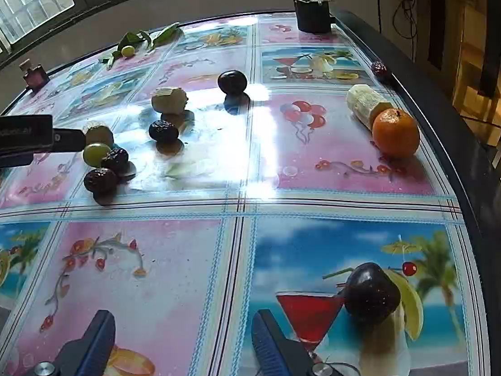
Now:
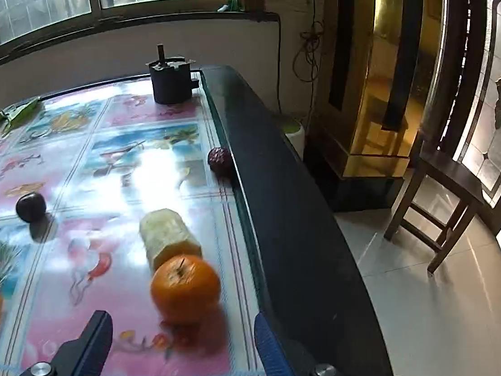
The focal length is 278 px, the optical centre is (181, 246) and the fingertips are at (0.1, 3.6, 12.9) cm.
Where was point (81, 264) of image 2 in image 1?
[298, 119]
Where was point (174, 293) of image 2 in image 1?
[396, 128]
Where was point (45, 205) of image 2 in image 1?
[246, 81]
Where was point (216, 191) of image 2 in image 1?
[384, 90]
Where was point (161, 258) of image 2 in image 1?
[376, 111]
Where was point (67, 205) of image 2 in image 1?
[262, 86]
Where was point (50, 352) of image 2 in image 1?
[291, 173]
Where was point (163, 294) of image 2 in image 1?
[387, 128]
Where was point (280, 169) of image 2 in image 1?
[426, 83]
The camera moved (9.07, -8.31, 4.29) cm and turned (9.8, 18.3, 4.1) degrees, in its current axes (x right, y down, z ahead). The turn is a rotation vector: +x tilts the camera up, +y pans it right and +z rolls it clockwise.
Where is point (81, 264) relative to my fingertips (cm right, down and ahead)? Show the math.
Same point in image 1: (298, 119)
Lens distortion: too large to triangulate
Depth ≈ 18.7 cm
Right of the camera ≈ -7.1 cm
Down from the camera ≈ 1.3 cm
From the fingertips = (right, down, depth) - fingertips = (-7.1, 1.3, 18.7) - (0.1, 3.6, 12.9) = (-7.2, -2.3, 5.8) cm
If I closed now, would that point be between the fingertips? no
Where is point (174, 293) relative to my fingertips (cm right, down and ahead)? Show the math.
Same point in image 1: (396, 128)
Lens distortion: too large to triangulate
Depth ≈ 13.4 cm
Right of the camera = (x - centre x) × depth / focal length = (174 - 181) × 13.4 / 278 = -0.3 cm
Down from the camera = (y - centre y) × depth / focal length = (293 - 246) × 13.4 / 278 = 2.3 cm
From the fingertips = (right, down, depth) - fingertips = (-0.3, 2.3, 13.4) - (0.1, 3.6, 12.9) = (-0.4, -1.3, 0.5) cm
If I closed now, would that point be between the fingertips? maybe
